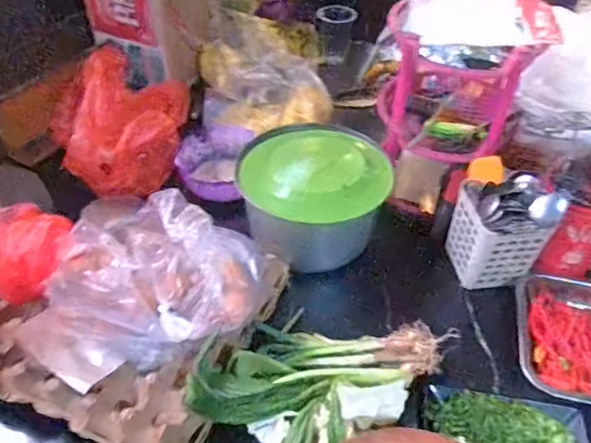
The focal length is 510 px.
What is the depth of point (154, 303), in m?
0.545
